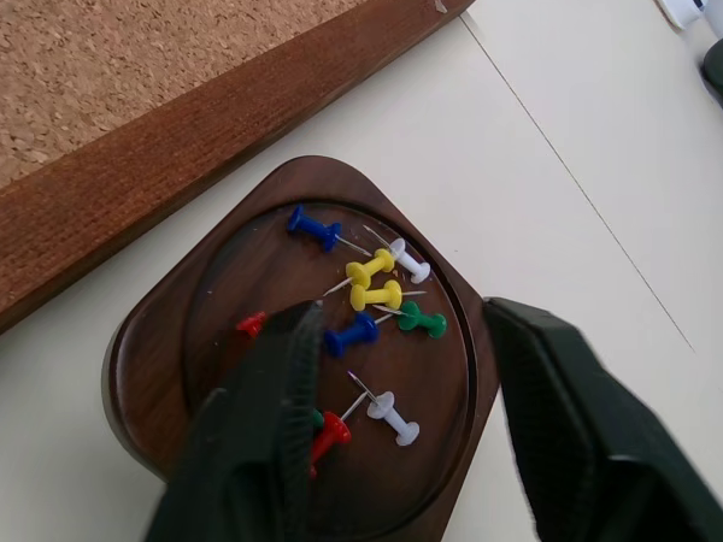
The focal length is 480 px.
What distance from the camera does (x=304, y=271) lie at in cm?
12.9

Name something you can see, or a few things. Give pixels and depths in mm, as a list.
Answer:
- dark brown tray (157, 346): 97 mm

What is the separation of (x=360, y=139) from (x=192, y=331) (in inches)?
3.55

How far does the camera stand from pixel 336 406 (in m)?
0.126

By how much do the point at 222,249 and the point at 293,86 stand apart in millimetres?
53

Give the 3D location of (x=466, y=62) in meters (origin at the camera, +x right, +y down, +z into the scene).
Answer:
(0.048, -0.096, 0.216)

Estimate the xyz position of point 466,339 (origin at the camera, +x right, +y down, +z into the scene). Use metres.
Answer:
(0.035, 0.023, 0.158)

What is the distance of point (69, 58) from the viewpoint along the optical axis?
10.2 centimetres

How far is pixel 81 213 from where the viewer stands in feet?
0.301

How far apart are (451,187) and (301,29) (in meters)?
0.079

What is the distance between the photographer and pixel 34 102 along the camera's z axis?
9.6 cm

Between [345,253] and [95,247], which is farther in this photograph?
[345,253]

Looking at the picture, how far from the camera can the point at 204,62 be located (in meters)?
0.121

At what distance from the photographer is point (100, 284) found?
0.334ft

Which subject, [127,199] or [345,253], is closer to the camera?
[127,199]

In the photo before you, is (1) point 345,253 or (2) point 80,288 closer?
(2) point 80,288

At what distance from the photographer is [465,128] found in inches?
7.94

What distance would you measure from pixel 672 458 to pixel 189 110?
115 mm
